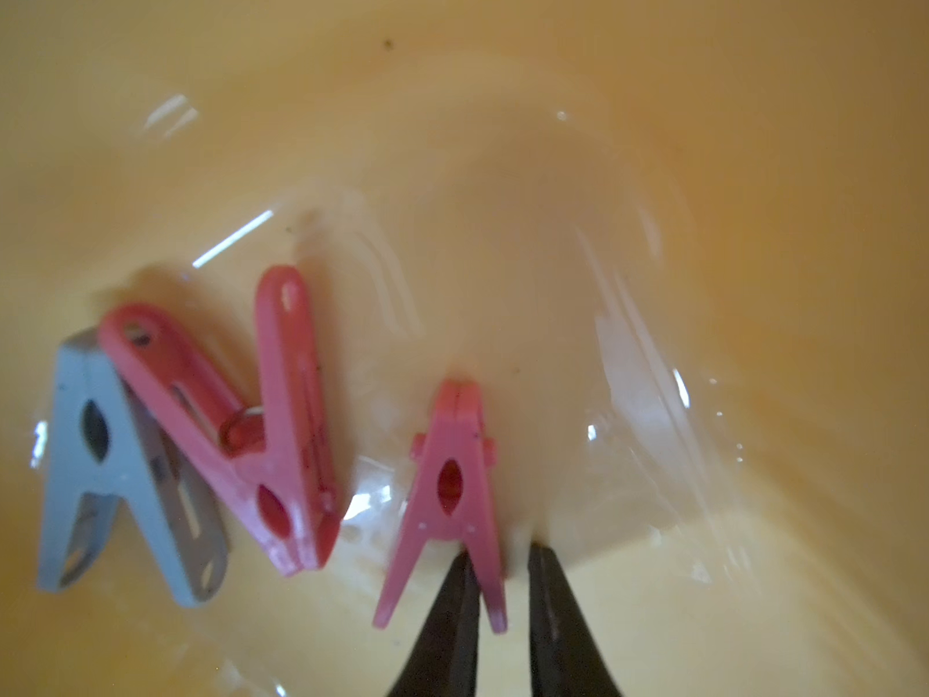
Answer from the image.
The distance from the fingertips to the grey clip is 3.4 inches.
